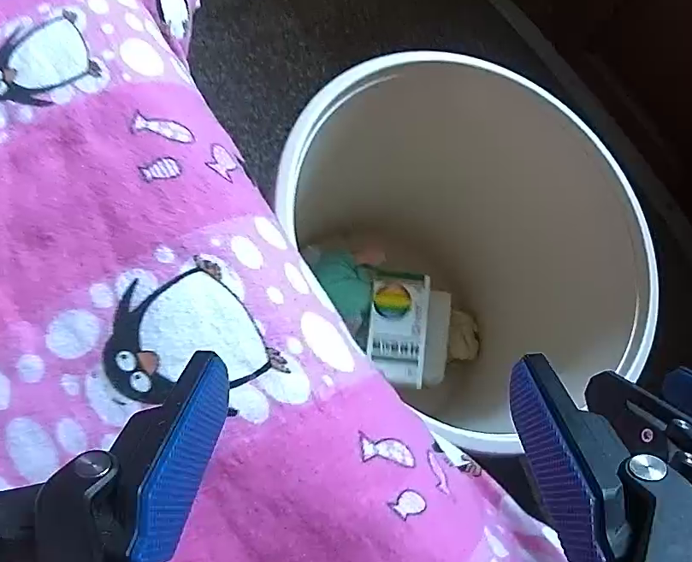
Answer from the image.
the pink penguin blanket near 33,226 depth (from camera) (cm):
16
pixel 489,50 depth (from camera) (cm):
99
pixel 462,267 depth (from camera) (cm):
52
